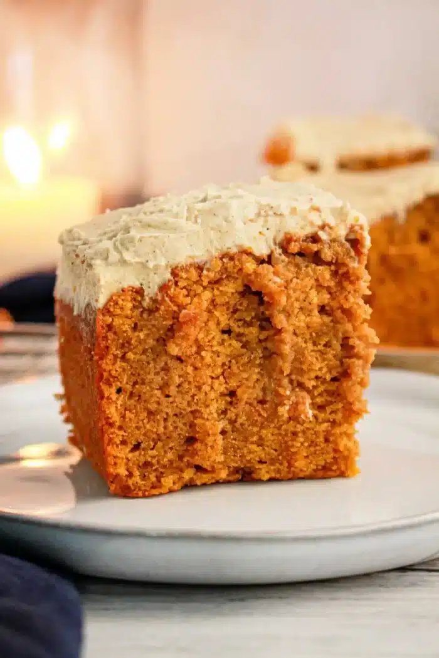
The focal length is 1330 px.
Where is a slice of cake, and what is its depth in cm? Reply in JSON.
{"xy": [216, 338], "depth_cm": 29.3}
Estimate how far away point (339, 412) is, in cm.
30.2
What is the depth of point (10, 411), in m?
0.348
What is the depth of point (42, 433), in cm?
33.2
